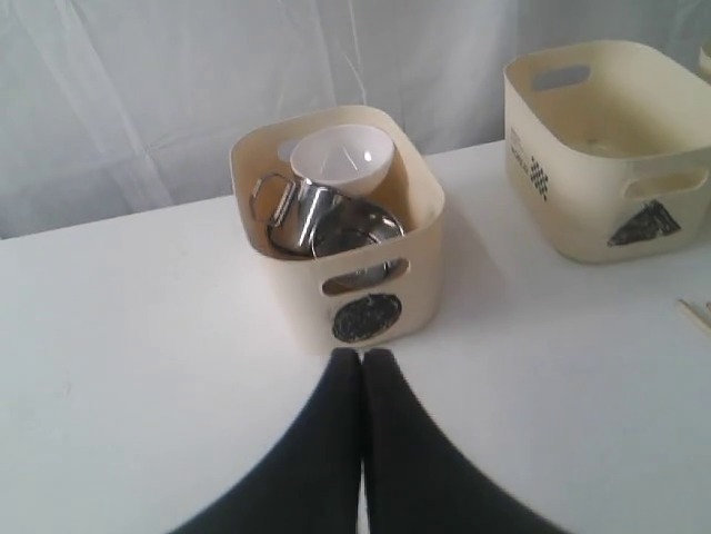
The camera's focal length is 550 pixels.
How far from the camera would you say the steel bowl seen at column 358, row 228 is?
52.9cm
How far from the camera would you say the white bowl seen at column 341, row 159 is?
60.4cm
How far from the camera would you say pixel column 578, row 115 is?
70.7cm
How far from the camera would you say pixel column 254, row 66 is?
71.8cm
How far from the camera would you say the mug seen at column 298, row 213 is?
55.1cm
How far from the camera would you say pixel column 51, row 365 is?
57.2cm
